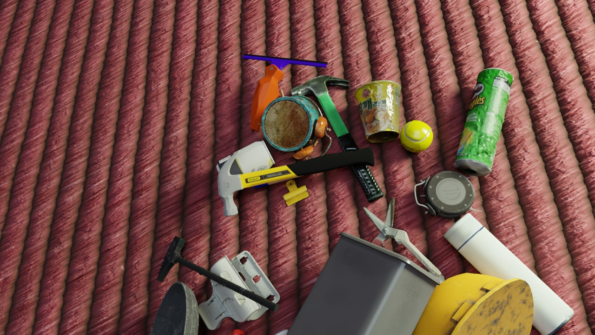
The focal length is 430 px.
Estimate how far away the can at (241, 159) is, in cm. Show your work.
Edges: (217, 171), (267, 147)
Actual size across the view: about 11.9 cm
Size in the image = sqrt((267 - 217)^2 + (171 - 147)^2) = 55 px
Depth = focal length * actual size / size in the image = 430 * 11.9 / 55 = 93.0 cm
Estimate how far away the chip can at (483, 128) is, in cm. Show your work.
Edges: (497, 68), (471, 174)
Actual size across the view: about 22.2 cm
Size in the image = sqrt((497 - 471)^2 + (174 - 68)^2) = 109 px
Depth = focal length * actual size / size in the image = 430 * 22.2 / 109 = 87.6 cm
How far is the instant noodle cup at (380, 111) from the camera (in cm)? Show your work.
Edges: (378, 80), (378, 143)
Actual size across the view: about 13.3 cm
Size in the image = 143 - 80 = 63 px
Depth = focal length * actual size / size in the image = 430 * 13.3 / 63 = 90.8 cm
